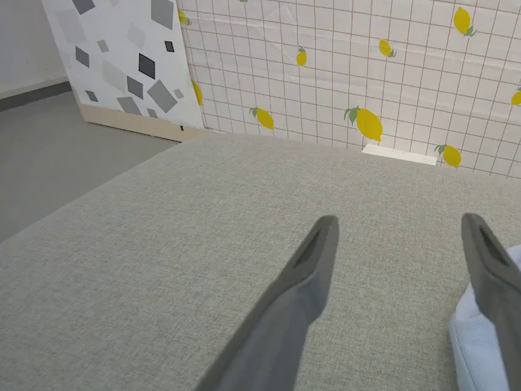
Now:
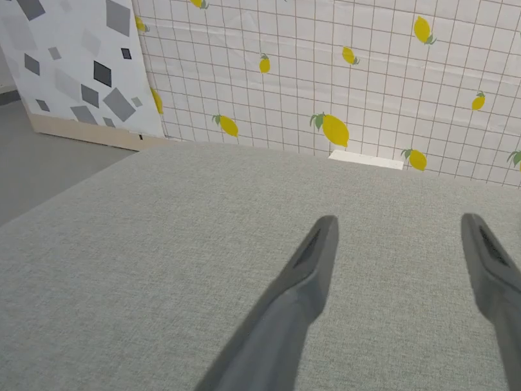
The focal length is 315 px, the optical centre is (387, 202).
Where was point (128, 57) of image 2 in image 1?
[171, 49]
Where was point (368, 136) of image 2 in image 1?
[402, 130]
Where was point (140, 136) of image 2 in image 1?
[181, 127]
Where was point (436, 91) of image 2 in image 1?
[475, 85]
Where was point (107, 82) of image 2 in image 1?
[151, 74]
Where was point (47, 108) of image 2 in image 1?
[95, 99]
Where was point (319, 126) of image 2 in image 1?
[353, 120]
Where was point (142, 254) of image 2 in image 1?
[186, 246]
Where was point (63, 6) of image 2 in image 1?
[111, 0]
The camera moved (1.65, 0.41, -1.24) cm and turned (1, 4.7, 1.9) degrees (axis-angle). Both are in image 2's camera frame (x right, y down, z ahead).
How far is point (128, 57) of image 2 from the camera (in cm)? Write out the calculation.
Same point in image 1: (171, 49)
Lens distortion: too large to triangulate
Depth: about 89.8 cm
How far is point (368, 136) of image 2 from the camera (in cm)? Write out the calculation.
Same point in image 1: (402, 130)
Lens distortion: small
Corrected for the turn = (402, 130) rotated by (-1, -4.7, -1.9) degrees = (374, 136)
Shift in x = 374 - 368 = 6 px, too small to triangulate
Depth: about 94.2 cm
